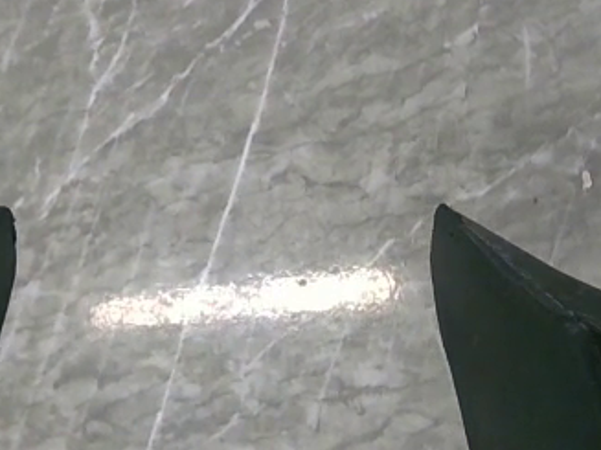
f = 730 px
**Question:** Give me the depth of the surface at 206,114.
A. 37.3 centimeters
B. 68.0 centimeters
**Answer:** A

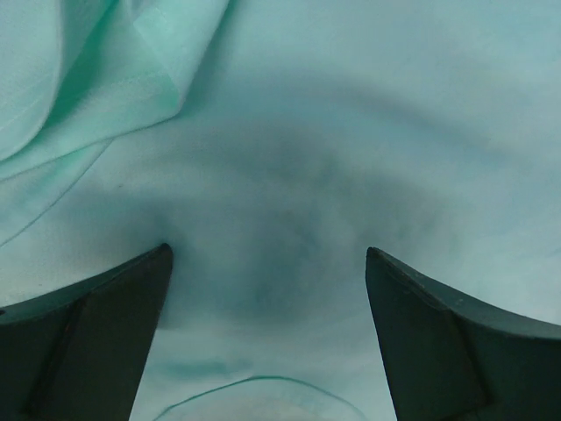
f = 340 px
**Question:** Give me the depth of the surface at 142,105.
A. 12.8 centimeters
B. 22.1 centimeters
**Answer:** A

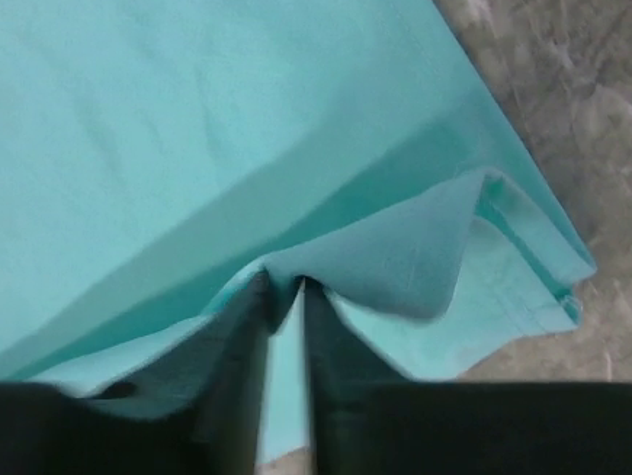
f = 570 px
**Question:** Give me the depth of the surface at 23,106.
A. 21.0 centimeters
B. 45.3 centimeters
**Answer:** A

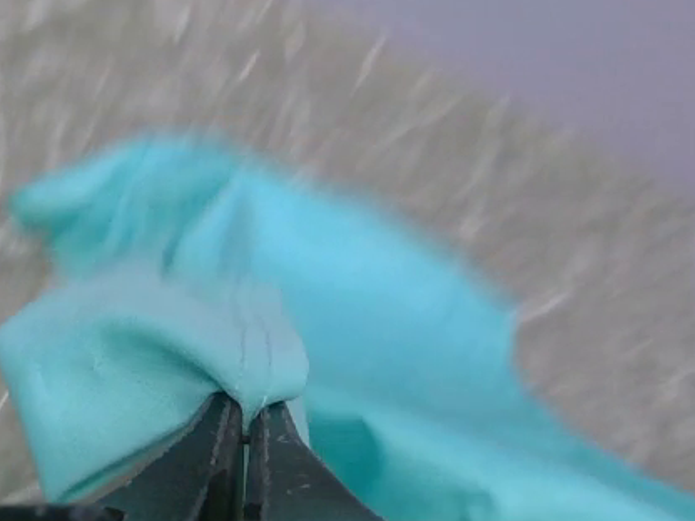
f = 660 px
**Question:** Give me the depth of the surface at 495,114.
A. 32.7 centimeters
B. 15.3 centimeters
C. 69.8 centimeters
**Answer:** C

